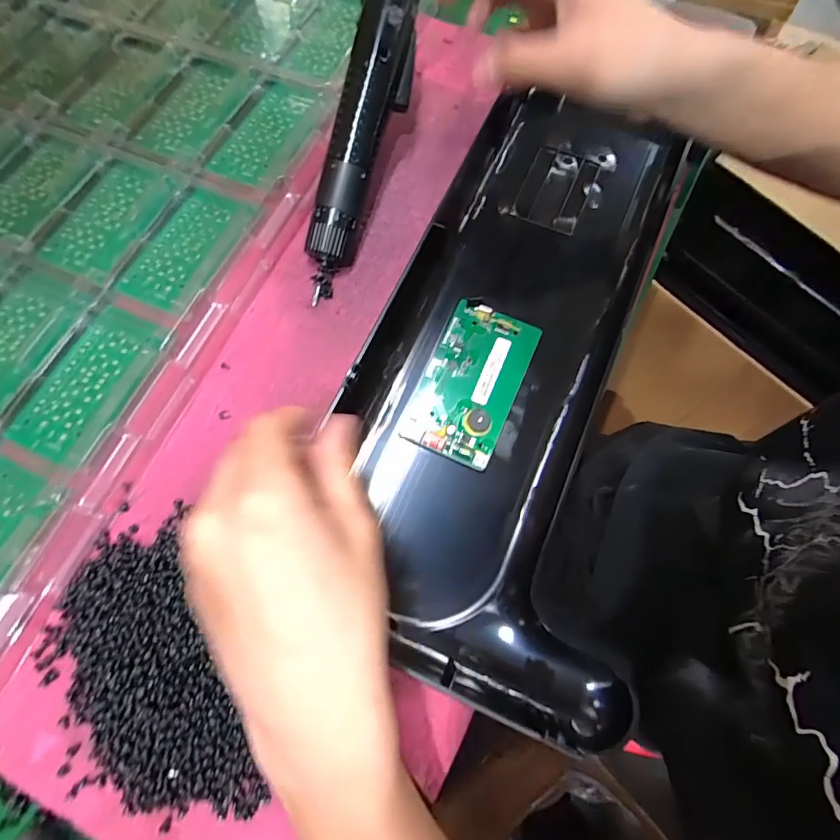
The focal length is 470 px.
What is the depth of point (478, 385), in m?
0.30
